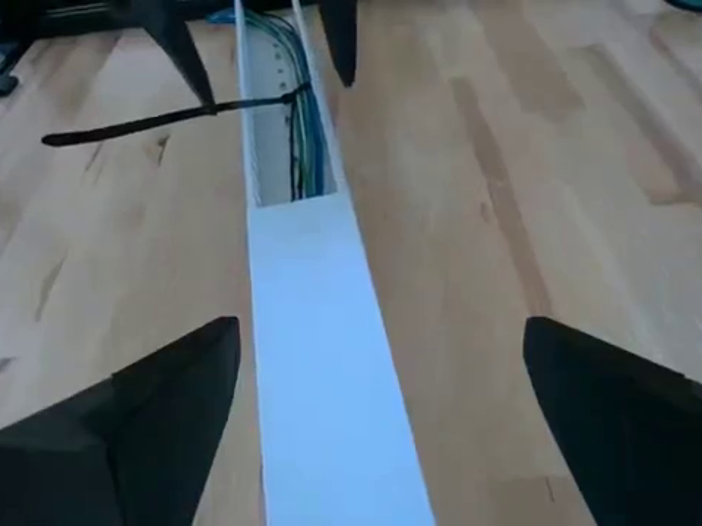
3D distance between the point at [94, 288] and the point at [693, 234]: 337 millimetres
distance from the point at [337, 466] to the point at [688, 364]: 170 millimetres
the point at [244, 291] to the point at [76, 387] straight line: 95 millimetres
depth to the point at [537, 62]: 384 millimetres
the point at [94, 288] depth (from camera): 271 millimetres
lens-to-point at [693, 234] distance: 259 millimetres
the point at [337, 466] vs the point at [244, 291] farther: The point at [244, 291]
